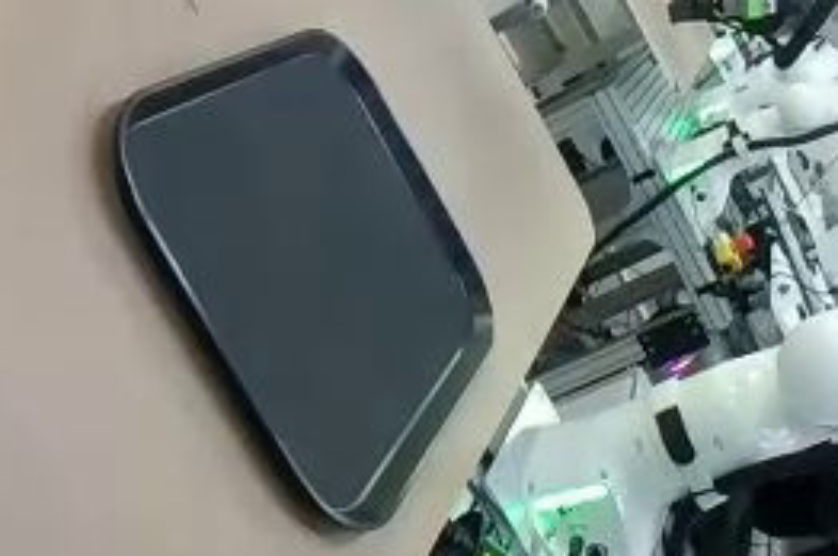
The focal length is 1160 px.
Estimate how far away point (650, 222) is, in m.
2.56
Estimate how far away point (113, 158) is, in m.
0.55
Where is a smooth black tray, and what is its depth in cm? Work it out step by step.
Location: (289, 215)
Endpoints: (205, 71), (425, 450)
Span in pixels = sqrt((425 - 205)^2 + (450 - 71)^2) = 438 px
Actual span ≈ 26.0 cm
Distance = focal length * actual span / span in pixels = 1160 * 26.0 / 438 = 68.9 cm
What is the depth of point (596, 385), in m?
2.62
